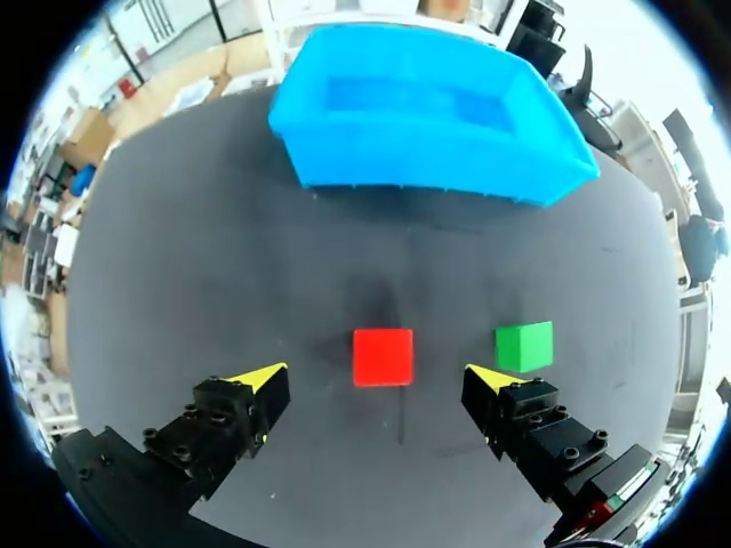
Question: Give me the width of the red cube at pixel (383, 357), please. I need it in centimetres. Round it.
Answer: around 3 centimetres

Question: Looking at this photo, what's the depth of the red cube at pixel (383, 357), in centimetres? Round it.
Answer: around 12 centimetres

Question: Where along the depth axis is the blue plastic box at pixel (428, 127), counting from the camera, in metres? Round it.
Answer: around 0.10 metres

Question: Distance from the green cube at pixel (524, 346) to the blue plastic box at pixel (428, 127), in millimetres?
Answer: around 136 millimetres

